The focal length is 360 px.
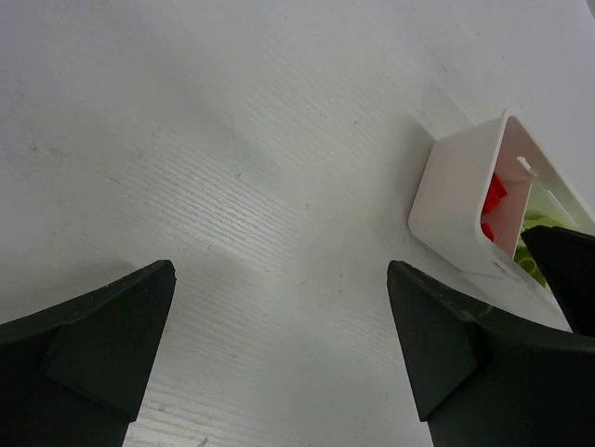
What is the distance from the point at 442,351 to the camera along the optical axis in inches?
3.77

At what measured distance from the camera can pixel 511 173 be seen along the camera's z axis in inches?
11.41

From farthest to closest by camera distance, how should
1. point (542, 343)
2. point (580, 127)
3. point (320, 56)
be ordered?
point (580, 127) → point (320, 56) → point (542, 343)

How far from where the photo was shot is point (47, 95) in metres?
0.15

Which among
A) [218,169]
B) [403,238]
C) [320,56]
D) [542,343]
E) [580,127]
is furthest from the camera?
[580,127]

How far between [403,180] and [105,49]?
0.20 m

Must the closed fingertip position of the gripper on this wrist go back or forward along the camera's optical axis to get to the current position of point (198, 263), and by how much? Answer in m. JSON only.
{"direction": "forward", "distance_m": 0.036}

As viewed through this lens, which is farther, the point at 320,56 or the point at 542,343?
the point at 320,56

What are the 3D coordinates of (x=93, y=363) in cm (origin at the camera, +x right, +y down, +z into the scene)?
(-5.1, 3.3, 8.9)

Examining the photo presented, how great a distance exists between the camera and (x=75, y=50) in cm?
15.5

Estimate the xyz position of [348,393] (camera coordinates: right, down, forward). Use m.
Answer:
(0.032, 0.109, 0.241)

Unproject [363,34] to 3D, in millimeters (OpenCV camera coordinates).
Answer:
(44, -132, 247)

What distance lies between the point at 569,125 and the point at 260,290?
43.9cm

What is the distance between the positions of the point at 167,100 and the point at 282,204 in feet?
0.27

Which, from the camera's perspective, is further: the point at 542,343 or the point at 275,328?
the point at 275,328

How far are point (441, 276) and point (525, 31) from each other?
27.8 cm

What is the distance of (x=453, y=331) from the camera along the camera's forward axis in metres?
0.09

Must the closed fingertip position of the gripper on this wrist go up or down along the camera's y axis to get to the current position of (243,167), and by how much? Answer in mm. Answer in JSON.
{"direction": "up", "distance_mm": 50}

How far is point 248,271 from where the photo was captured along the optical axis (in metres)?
0.20

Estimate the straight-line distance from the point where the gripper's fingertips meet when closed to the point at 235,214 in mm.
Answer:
60

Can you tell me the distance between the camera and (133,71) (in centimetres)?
16.8

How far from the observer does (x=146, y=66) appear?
6.73 inches

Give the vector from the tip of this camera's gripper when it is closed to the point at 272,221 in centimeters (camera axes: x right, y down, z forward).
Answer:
(-0.9, -2.1, 5.9)

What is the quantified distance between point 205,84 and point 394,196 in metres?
0.15

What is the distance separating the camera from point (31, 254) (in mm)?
147

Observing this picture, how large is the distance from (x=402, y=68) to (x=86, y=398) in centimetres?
27.2

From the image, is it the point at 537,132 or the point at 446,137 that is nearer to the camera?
the point at 446,137
